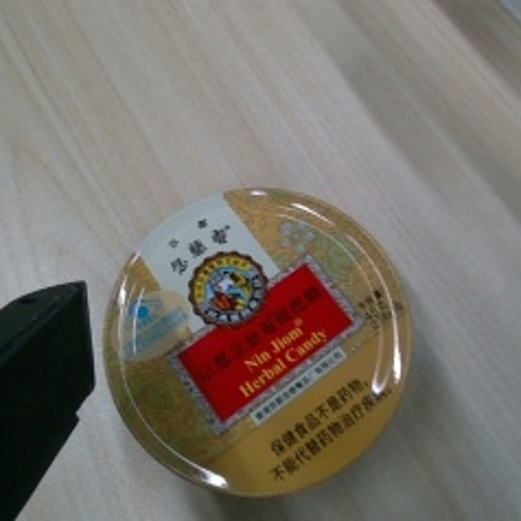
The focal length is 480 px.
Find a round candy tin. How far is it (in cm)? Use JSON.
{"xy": [259, 311], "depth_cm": 10.8}
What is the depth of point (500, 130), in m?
0.146
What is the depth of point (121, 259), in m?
0.138
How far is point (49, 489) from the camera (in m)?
0.120
